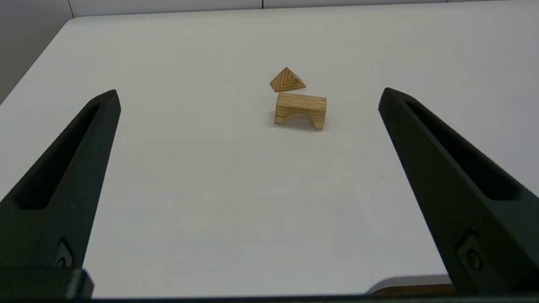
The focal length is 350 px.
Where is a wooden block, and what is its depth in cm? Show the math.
Position in the image: (294, 103)
Edges: (275, 107), (325, 114)
Span in pixels = sqrt((325 - 275)**2 + (114 - 107)**2) = 50 px
Actual span ~ 5.9 cm
Depth = focal length * actual span / span in pixels = 350 * 5.9 / 50 = 41.3 cm
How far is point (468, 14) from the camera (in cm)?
67.9
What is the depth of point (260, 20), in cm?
67.7
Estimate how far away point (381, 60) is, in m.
0.55
